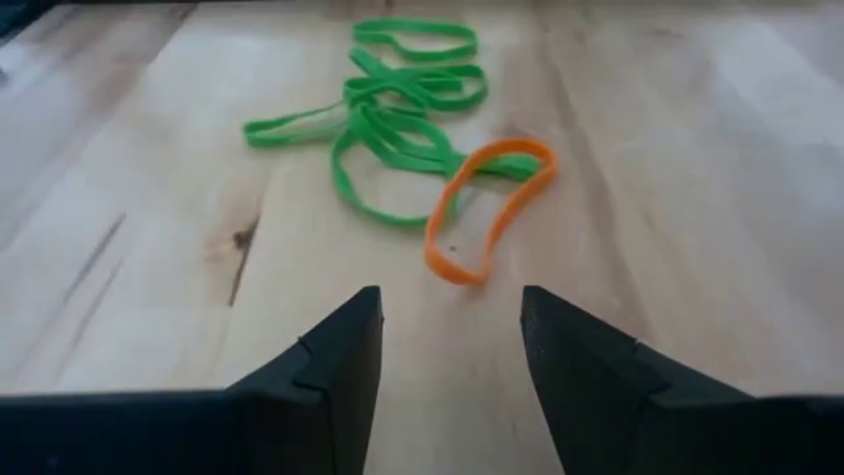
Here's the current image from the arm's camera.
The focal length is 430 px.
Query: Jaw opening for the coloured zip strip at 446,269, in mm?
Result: About 26 millimetres, judging by the image.
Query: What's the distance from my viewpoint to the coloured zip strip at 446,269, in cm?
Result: Its depth is about 13.4 centimetres.
